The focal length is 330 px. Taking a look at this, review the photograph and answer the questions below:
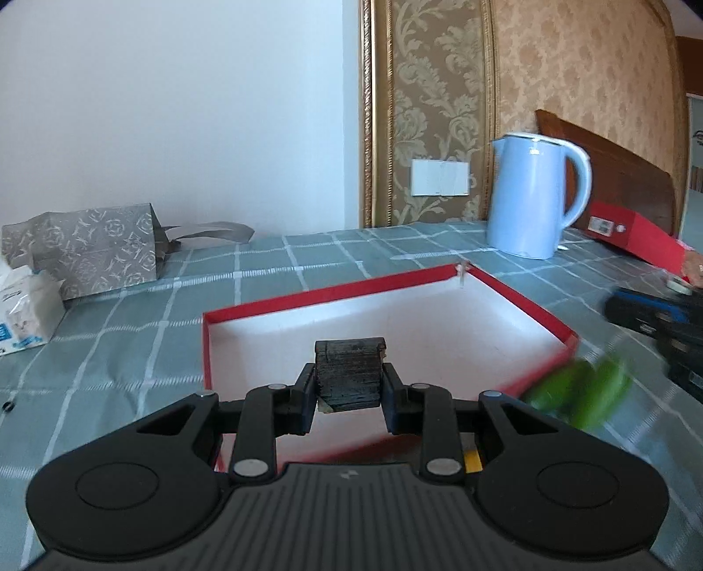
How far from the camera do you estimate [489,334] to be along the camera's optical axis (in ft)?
1.057

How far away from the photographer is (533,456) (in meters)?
0.056

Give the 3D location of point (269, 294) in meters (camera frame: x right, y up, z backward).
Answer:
(-0.099, -0.002, -0.411)

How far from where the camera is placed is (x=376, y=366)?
0.457ft

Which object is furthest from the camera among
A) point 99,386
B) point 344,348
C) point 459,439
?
point 99,386

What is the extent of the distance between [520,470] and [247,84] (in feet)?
2.629

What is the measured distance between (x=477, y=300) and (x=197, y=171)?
63.9 cm

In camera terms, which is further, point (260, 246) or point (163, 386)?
point (260, 246)

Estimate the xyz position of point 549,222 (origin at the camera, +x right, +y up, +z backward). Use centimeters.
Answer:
(38.3, 13.4, -52.9)

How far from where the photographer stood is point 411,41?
598 millimetres

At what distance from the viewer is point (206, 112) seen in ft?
1.997

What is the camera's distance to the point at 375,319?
13.75 inches

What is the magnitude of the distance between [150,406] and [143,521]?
0.760ft

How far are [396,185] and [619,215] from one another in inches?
22.65

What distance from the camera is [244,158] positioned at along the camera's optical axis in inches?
26.93

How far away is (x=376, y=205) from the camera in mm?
736

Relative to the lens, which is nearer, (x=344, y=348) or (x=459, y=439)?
(x=459, y=439)

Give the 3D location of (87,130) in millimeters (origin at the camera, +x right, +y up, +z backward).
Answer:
(-602, 376, -509)

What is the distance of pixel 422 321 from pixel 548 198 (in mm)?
400

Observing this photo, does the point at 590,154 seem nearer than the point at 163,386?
No

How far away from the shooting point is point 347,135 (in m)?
0.720

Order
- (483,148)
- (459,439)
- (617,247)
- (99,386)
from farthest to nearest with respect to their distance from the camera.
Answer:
(483,148) → (617,247) → (99,386) → (459,439)

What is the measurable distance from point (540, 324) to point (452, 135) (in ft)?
2.026
